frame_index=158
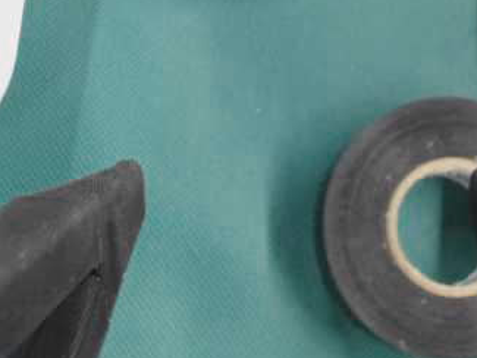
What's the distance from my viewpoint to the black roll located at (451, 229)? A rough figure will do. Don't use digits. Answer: twenty-six centimetres
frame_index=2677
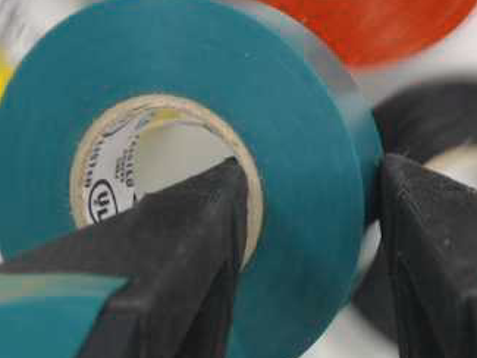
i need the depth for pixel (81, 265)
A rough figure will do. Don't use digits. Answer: ten centimetres
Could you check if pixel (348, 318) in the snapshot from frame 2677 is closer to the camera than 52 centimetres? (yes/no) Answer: yes
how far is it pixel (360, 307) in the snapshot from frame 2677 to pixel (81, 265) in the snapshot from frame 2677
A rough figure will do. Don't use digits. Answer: twelve centimetres
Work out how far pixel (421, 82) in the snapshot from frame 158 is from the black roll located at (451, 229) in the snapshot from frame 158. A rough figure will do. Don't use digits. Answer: four centimetres
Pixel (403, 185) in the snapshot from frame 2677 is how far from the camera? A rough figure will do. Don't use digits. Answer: fourteen centimetres
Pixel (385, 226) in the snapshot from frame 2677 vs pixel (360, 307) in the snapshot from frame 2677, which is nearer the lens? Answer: pixel (385, 226) in the snapshot from frame 2677
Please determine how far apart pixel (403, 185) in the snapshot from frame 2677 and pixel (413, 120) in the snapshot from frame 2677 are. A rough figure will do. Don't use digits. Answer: six centimetres
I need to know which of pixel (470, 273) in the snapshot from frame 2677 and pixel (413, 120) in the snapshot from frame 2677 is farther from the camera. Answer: pixel (413, 120) in the snapshot from frame 2677
